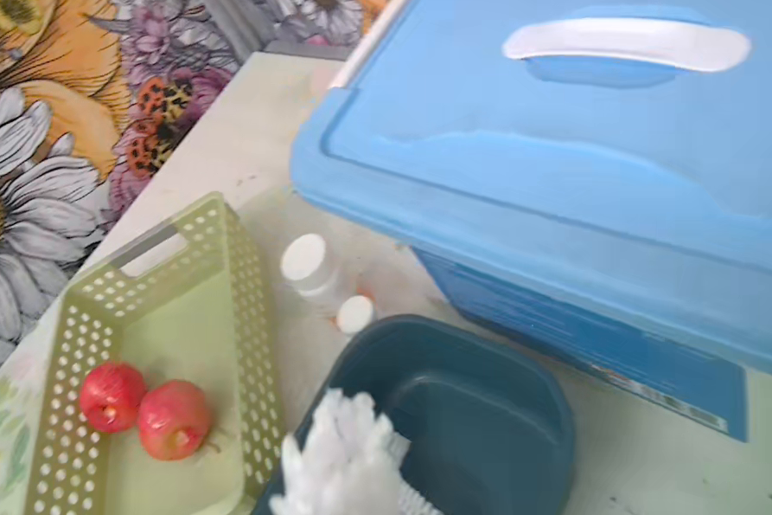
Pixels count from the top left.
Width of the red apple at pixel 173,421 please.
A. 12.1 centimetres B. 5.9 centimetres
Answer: B. 5.9 centimetres
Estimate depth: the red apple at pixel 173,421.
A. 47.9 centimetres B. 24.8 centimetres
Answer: A. 47.9 centimetres
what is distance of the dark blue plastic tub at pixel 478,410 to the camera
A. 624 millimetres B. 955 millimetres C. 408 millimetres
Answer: C. 408 millimetres
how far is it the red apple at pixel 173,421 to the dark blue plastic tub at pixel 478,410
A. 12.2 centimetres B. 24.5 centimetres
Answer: B. 24.5 centimetres
